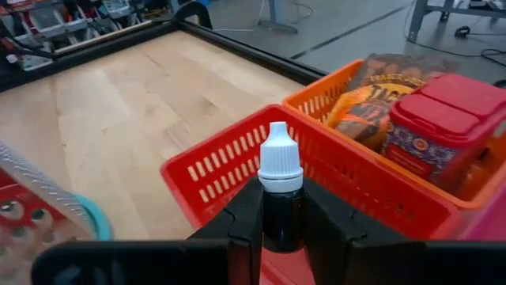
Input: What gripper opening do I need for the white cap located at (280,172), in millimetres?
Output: about 15 mm
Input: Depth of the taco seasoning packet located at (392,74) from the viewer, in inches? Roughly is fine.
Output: about 9 in
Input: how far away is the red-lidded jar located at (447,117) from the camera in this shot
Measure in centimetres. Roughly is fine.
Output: about 14 cm
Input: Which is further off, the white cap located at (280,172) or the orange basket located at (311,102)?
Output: the orange basket
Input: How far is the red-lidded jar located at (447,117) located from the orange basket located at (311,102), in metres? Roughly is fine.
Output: about 0.12 m
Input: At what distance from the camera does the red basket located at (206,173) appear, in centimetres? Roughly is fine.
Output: about 21 cm
